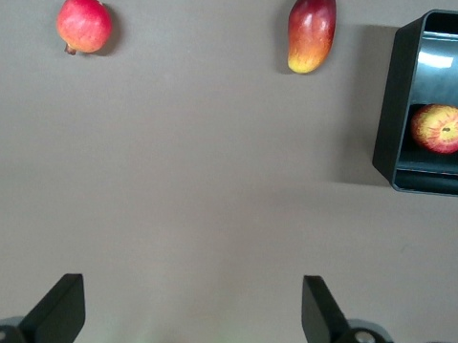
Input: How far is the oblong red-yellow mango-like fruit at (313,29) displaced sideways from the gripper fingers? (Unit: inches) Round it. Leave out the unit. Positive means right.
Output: +6
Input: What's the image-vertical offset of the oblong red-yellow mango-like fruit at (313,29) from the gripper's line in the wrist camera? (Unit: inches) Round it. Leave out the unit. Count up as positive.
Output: +8
